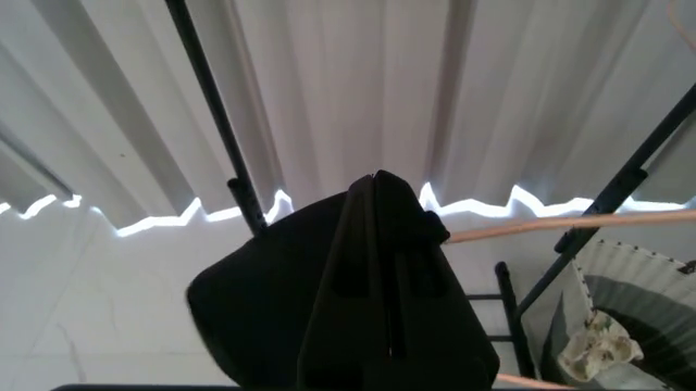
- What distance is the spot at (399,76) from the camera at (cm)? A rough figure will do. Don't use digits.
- Ninety-three centimetres
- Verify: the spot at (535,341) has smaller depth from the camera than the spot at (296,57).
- Nope
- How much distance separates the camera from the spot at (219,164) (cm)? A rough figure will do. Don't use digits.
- One hundred twenty-three centimetres
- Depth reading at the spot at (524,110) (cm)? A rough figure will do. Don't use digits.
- One hundred centimetres
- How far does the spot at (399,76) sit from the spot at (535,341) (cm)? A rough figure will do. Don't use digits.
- Ninety-four centimetres
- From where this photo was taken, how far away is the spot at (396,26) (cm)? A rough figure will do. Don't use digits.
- Eighty-two centimetres
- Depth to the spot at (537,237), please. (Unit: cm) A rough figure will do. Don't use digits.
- One hundred thirty-five centimetres
